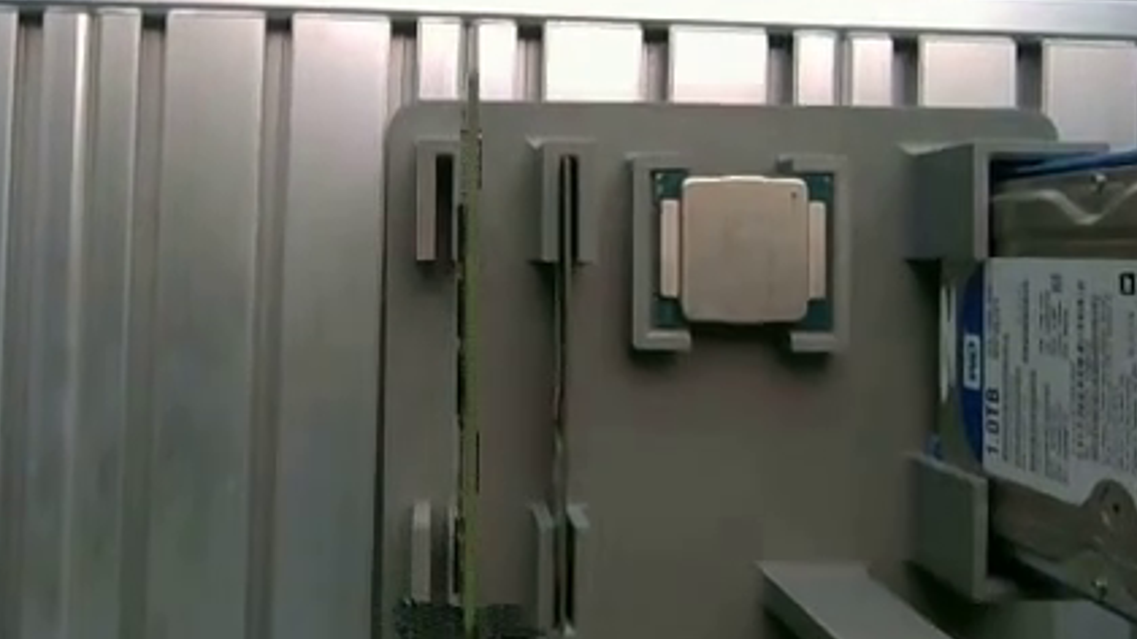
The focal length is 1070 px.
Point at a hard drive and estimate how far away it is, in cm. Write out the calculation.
Position in the image: (1111, 337)
Opposite edges: (1112, 158), (1112, 607)
Apparent span = 607 − 158 = 449 px
Actual span ≈ 10.3 cm
Depth = focal length × actual span / apparent span = 1070 × 10.3 / 449 = 24.5 cm
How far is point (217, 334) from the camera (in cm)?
33.5
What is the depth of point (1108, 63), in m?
0.34
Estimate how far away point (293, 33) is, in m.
0.34
